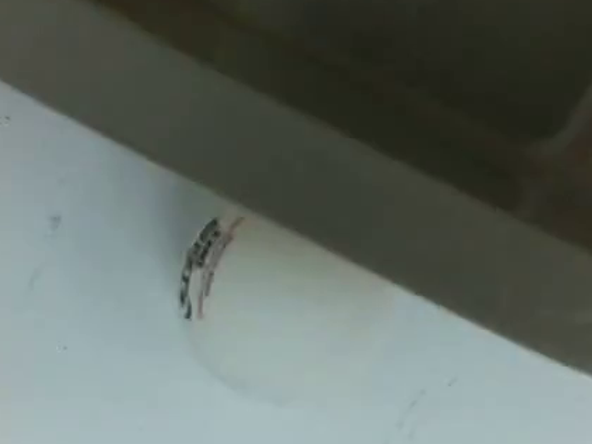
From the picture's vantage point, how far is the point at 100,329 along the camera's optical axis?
0.261 meters

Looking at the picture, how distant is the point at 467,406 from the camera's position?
25.6 cm

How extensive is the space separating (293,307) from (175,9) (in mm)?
62

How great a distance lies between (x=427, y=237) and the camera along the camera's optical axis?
0.146 meters

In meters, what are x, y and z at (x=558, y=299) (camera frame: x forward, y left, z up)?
(0.145, -0.029, -0.009)

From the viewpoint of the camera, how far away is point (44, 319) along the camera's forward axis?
10.31 inches

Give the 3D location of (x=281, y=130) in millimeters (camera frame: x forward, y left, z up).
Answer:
(147, 2, 10)

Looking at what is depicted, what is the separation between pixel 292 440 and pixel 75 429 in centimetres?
4.5

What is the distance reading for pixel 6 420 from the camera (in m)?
0.261

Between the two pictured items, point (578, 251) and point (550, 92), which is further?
point (550, 92)

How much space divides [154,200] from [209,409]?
4.5 cm

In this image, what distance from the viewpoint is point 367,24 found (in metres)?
0.243

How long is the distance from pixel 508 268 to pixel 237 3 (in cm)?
11.4

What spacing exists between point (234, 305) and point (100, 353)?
0.173ft

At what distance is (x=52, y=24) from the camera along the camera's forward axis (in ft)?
0.488

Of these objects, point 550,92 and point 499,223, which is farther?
point 550,92

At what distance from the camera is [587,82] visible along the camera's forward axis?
0.797ft

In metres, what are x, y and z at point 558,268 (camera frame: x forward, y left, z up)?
(0.144, -0.029, -0.005)

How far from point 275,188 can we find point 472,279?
0.081ft

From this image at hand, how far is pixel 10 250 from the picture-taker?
10.34 inches
